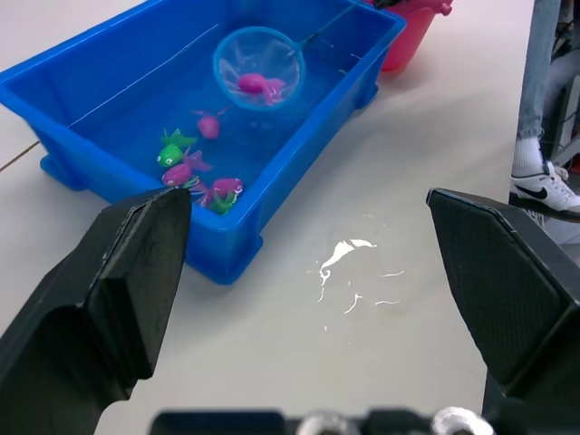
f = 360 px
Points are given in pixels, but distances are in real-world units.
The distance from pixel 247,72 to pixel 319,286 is 178 millimeters.
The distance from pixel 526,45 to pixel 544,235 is 593 millimeters.
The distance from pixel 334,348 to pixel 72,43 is 281 millimeters.
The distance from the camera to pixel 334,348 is 241 millimeters.
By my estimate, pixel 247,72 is 286 millimeters from the camera.
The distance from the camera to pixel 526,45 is 513 millimeters.
